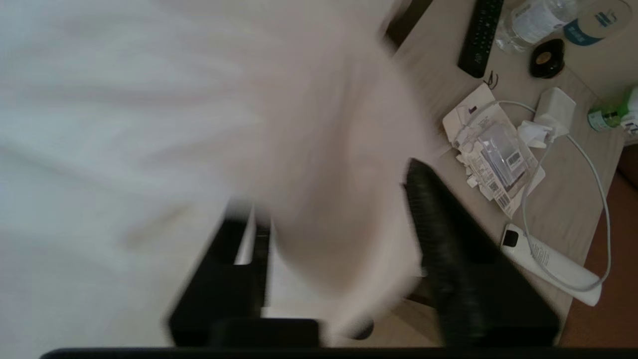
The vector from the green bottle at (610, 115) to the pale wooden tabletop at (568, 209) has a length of 18.8 centimetres.
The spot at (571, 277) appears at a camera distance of 47.3 centimetres.
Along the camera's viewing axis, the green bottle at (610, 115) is 54.9 centimetres out.
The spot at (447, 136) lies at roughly 44.7 centimetres from the camera.
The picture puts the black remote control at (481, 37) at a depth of 48.2 centimetres.
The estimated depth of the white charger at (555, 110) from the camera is 49.7 centimetres.
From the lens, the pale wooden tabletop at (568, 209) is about 51.6 centimetres away.
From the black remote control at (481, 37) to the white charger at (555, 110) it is 16.3 centimetres.
